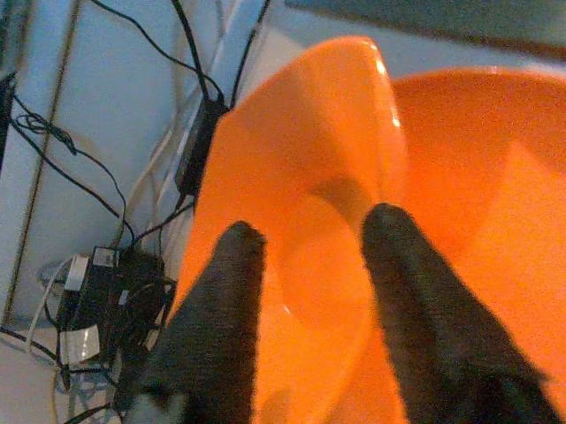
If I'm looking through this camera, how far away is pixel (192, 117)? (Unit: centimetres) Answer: 49.9
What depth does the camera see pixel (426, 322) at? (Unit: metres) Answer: 0.064
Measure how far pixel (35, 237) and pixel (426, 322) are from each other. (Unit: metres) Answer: 0.615
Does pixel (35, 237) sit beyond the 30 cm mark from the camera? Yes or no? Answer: yes
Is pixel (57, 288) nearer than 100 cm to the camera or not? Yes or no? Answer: yes
